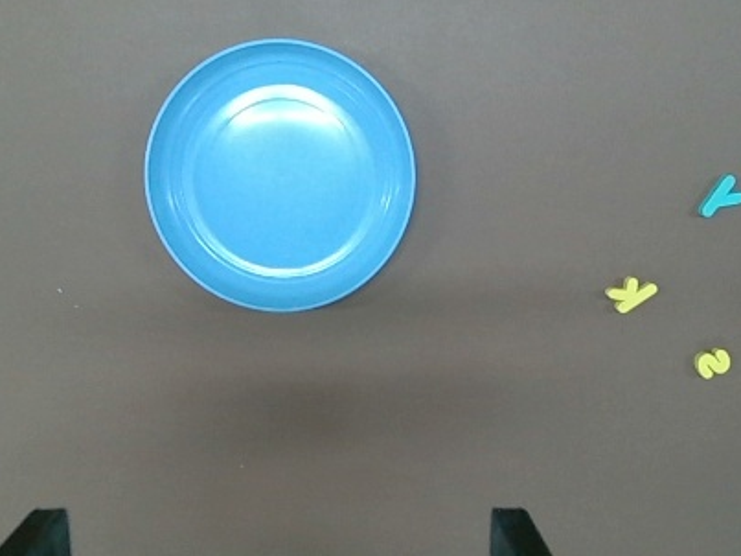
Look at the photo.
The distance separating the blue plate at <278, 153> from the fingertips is 15.5 in.
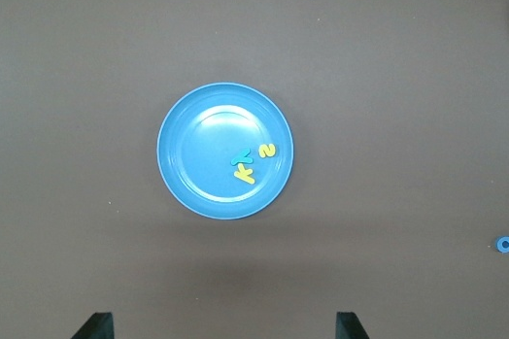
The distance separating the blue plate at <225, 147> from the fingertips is 16.2 in.
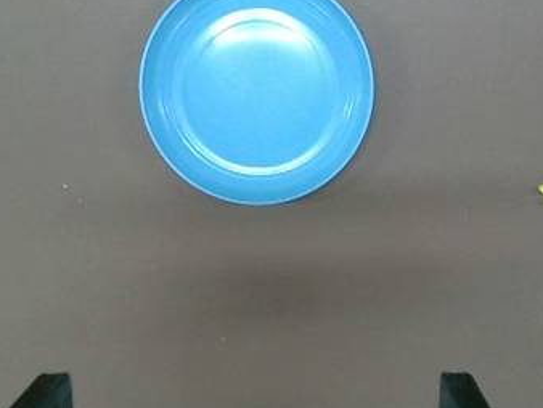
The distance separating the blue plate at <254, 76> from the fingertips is 15.6 in.
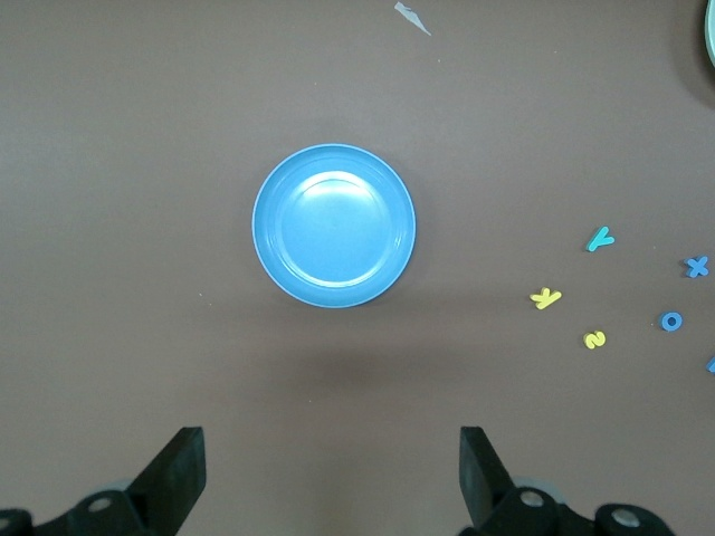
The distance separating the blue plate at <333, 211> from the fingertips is 15.6 in.
